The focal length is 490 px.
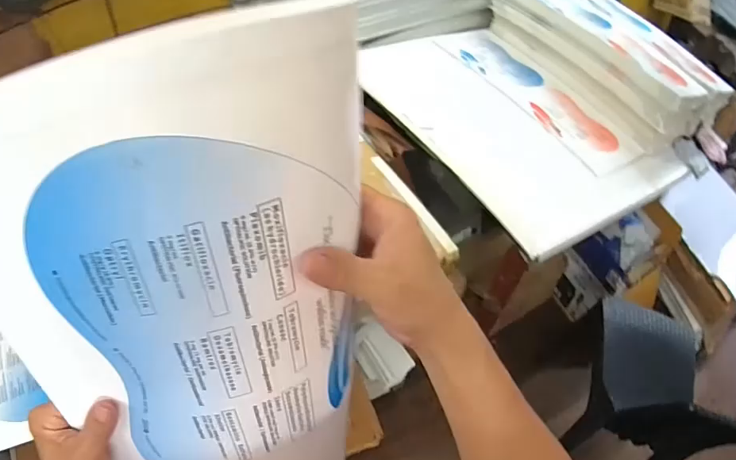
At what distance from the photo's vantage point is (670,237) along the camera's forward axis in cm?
167.8

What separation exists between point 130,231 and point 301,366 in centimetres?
14.9

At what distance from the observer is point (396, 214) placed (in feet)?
1.032

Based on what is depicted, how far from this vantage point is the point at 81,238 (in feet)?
0.705

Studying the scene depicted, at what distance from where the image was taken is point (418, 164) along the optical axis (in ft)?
4.588

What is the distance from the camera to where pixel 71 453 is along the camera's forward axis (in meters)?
0.274

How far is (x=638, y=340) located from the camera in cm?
119.4

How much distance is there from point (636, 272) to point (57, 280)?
185.8 centimetres

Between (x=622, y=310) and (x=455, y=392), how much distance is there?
1.196m

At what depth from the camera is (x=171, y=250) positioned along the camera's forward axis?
0.232 metres

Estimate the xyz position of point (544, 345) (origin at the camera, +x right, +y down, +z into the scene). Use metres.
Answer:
(0.541, 0.316, 1.363)

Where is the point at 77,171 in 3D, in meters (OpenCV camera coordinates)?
(-0.132, -0.031, 0.197)

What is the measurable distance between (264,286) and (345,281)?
0.156 ft

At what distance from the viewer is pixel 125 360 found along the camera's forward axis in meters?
0.264

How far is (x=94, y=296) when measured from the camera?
23.4cm

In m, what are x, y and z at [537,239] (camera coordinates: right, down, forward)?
(0.364, 0.011, 0.992)
